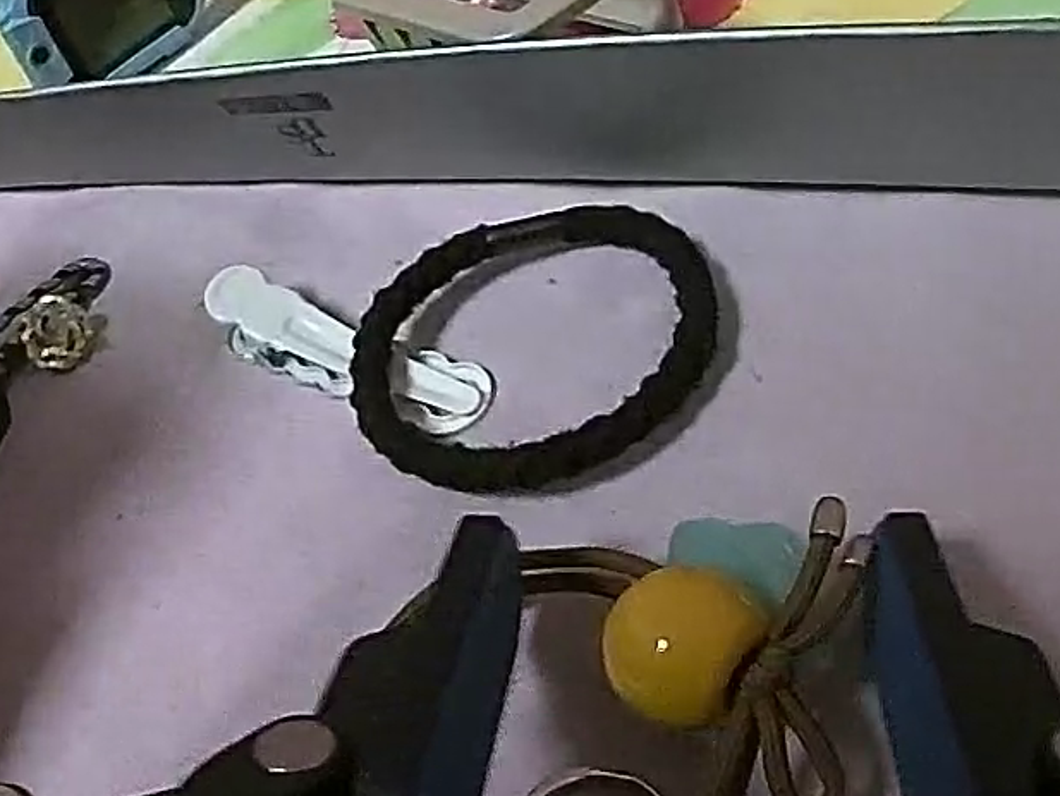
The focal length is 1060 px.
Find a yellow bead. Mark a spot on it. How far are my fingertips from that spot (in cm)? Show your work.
Where the fingertips would meet: pixel (688, 570), depth ≈ 12.9 cm
Yellow bead: pixel (676, 626), depth ≈ 11.0 cm
Forward = object depth − fingertip depth = 11.0 − 12.9 = -1.9 cm
Right of the fingertips ≈ -0.1 cm
Down from the fingertips ≈ 0.1 cm
Distance = √(forward² + right² + down²) = √((-1.9)² + (-0.1)² + 0.1²) = 1.9 cm
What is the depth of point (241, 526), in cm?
14.8
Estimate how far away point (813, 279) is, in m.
0.16
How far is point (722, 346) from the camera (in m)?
0.16
